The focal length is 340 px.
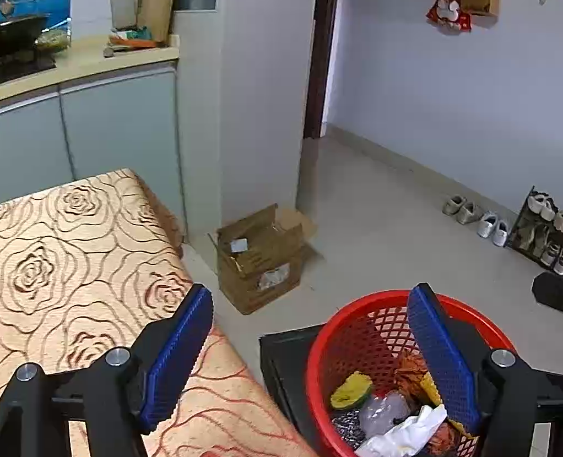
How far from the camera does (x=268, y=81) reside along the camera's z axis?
2.927ft

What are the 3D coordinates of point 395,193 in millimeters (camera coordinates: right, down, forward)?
(634, -192, 1819)

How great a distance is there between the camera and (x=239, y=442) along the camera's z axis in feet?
0.644

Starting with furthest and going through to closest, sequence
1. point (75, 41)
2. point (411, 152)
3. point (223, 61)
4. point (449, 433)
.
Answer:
1. point (411, 152)
2. point (75, 41)
3. point (223, 61)
4. point (449, 433)

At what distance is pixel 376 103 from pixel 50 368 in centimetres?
221.0

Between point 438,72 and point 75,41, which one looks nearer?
point 75,41

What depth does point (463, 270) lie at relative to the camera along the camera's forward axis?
1322 mm

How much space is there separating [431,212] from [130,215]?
5.298 ft

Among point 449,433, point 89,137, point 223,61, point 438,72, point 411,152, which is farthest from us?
point 411,152

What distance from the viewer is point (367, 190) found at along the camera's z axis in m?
1.826

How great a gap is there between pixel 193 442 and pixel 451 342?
19.1 centimetres

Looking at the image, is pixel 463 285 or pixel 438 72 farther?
pixel 438 72

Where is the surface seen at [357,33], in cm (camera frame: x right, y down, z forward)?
(48.3, -126.9, 191.7)

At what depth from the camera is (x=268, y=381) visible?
45.5cm

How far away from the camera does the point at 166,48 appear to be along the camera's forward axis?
89.4 cm

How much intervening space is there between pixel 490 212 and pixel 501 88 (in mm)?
673

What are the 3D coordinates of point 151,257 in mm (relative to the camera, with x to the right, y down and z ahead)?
(-135, 32, 336)

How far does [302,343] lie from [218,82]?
2.198 ft

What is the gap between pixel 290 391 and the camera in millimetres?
408

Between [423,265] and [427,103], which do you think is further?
[427,103]

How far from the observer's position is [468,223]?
5.249ft

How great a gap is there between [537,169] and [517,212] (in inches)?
10.65

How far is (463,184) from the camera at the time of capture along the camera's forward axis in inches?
70.12
